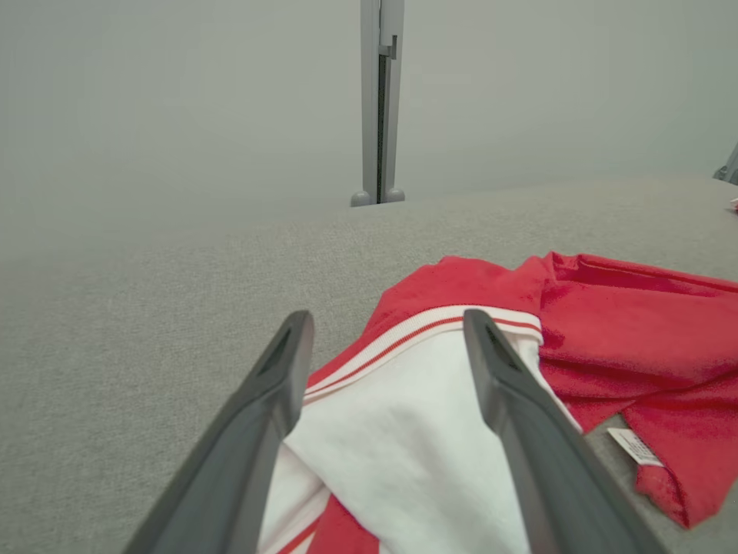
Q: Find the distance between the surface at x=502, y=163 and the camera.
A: Somewhere near 82.5 cm.
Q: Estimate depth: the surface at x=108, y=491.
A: Maybe 18.2 cm.
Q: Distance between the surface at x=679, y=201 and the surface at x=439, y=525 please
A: Straight line: 51.9 cm.
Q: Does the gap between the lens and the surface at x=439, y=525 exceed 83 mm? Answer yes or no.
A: yes
